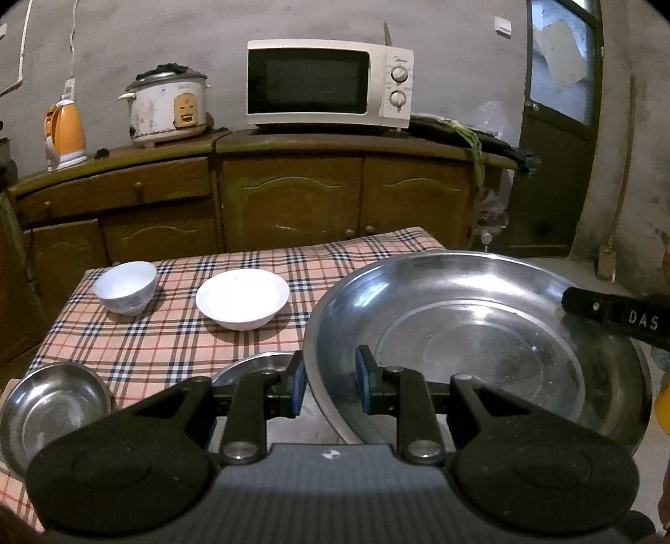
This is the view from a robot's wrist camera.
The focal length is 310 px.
In this picture, how far from the camera is the point at (546, 182)?
(A) 0.99 m (B) 1.50 m (C) 0.65 m
Answer: (B)
In this picture, how far from the camera is the point at (586, 261)?
(A) 0.84 m (B) 1.83 m (C) 3.99 m (D) 0.38 m
Answer: (B)
In this picture, how far from the camera is the point at (565, 195)?
(A) 1.58 m (B) 3.30 m
Answer: (A)
In this picture, how far from the camera is the point at (359, 149)?
(A) 0.75 m (B) 0.38 m (C) 1.45 m
Answer: (A)
In this picture, how far from the camera is the point at (255, 235)?
(A) 0.57 m (B) 0.83 m
Answer: (B)
In this picture, how far from the camera is the point at (95, 110)?
(A) 1.91 m (B) 0.18 m (C) 0.88 m (D) 0.40 m
Answer: (C)
Depth to the point at (233, 183), please.
(A) 3.36 m (B) 1.58 m (C) 0.74 m
Answer: (C)
Please compute the straight-line distance between the point at (565, 195) and the point at (95, 110).
(A) 3.99 m (B) 2.64 m
Answer: (B)
